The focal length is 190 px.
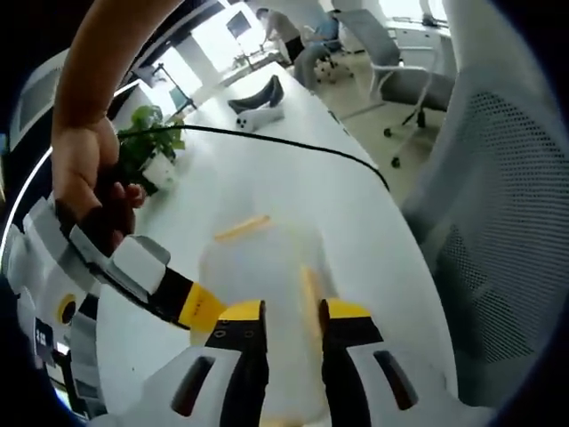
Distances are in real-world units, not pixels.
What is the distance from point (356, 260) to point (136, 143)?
2.010 feet

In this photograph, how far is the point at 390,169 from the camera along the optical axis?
110.8cm

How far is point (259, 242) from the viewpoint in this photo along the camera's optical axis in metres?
0.251

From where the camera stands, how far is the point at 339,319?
0.268 feet

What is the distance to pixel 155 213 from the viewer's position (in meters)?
0.494

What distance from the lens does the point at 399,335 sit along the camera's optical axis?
0.404ft

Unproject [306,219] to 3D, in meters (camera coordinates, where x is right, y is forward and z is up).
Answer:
(0.021, 0.239, -0.007)

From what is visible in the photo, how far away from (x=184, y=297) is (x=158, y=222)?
0.474 metres

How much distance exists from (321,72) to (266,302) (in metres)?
3.682

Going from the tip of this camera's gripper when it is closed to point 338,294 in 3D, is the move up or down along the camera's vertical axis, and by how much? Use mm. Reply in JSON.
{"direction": "down", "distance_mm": 30}

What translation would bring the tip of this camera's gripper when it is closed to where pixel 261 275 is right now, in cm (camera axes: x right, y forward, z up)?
(-3.1, 9.7, -2.4)

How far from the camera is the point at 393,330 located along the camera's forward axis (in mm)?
129

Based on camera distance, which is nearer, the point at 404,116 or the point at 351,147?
the point at 351,147

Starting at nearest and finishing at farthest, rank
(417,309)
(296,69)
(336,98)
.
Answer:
(417,309), (336,98), (296,69)

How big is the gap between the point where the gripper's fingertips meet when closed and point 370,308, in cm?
9.2

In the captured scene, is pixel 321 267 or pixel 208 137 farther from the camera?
pixel 208 137

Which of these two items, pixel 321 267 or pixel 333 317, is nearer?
pixel 333 317

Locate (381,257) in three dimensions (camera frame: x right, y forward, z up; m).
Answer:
(0.094, 0.172, -0.044)

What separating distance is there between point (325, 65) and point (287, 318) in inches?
162.17

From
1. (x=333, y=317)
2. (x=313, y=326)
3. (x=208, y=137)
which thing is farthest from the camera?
(x=208, y=137)

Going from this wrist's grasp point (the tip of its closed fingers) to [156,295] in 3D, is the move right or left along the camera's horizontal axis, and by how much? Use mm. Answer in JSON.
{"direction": "left", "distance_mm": 68}

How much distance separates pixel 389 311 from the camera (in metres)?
0.141

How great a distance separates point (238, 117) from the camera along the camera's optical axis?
44.1cm

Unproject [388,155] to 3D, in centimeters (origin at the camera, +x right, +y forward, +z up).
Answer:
(71.2, 117.2, 42.0)

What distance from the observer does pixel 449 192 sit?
127 mm

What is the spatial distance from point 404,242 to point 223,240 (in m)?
0.251
